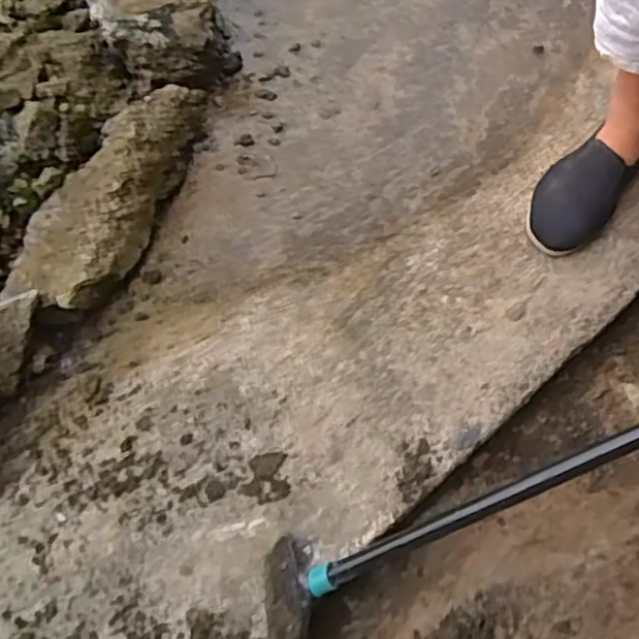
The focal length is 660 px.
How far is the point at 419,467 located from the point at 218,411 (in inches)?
8.87

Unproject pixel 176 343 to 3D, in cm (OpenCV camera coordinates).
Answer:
(-14.8, 1.8, 81.7)

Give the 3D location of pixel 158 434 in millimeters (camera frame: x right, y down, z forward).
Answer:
(-155, 111, 790)

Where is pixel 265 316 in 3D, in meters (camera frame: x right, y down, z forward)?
(-0.053, -0.009, 0.804)

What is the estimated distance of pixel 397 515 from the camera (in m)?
0.718

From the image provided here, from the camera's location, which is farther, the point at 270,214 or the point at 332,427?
the point at 270,214

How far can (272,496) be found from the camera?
0.749 meters

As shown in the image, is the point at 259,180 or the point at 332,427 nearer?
the point at 332,427

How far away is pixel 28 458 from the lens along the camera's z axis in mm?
808

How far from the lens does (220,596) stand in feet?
2.414

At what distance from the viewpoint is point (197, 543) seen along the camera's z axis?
0.752 metres

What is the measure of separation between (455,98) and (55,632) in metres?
0.713

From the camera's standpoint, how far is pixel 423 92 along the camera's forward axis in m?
0.857

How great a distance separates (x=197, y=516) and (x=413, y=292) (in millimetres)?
315

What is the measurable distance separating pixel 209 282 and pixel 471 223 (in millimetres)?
317

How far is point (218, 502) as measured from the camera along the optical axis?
0.758m

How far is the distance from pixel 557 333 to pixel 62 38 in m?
0.722

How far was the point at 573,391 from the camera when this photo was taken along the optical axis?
0.759 meters

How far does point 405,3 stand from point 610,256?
482 mm

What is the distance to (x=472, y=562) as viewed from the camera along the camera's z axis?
73.4cm
